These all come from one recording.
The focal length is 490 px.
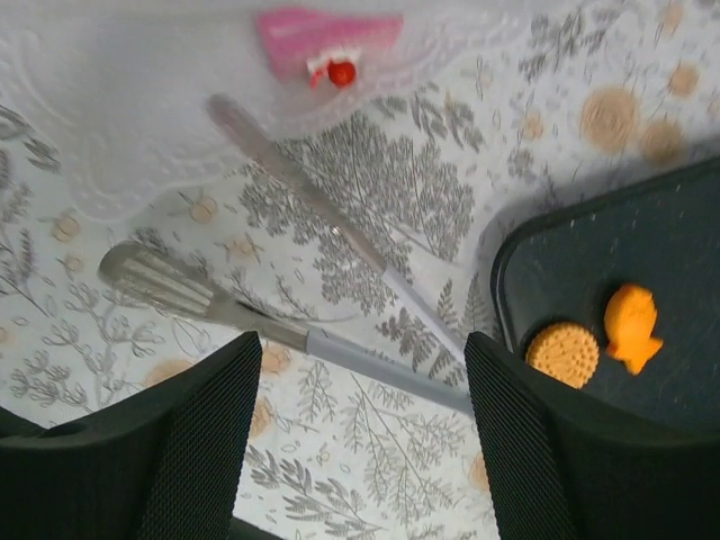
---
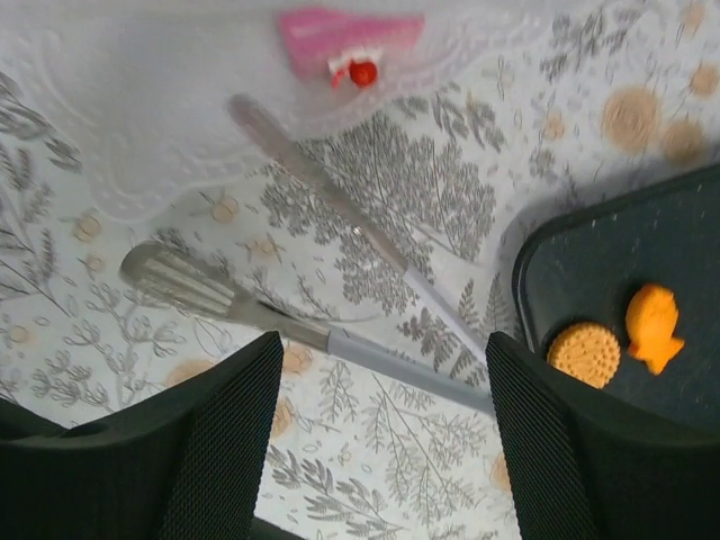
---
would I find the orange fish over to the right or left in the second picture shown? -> right
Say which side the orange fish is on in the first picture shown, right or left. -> right
